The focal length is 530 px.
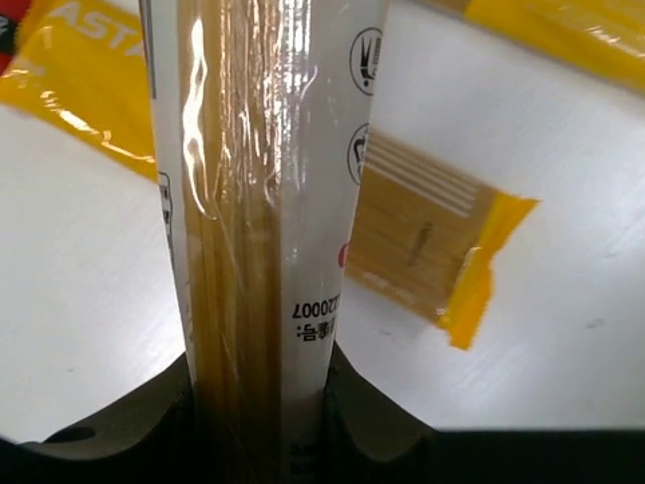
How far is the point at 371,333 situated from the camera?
315 millimetres

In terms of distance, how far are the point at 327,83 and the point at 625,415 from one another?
12.64 inches

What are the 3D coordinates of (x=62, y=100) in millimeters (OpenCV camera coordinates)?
(-142, -77, 281)

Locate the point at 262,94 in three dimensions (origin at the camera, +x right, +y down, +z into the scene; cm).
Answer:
(-1.0, -2.4, 8.7)

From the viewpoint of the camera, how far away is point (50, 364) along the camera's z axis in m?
0.32

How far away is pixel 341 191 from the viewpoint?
0.09 m

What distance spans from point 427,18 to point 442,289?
153 mm

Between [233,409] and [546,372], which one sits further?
[546,372]

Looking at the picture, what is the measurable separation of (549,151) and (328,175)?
25.7 cm

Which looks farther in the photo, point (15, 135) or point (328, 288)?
point (15, 135)

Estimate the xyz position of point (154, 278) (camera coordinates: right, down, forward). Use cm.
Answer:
(-10.2, 2.2, 31.3)

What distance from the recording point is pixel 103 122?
283mm

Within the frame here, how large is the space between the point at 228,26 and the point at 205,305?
48 mm

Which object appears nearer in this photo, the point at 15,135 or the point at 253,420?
the point at 253,420

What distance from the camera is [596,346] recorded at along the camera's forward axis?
12.48 inches

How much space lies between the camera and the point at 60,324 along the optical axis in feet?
1.03

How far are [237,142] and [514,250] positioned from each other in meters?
0.26

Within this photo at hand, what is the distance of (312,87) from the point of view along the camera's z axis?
0.09 meters

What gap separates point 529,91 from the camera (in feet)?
1.02

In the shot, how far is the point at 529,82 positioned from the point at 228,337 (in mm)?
274

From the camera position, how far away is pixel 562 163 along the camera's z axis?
31.2 centimetres
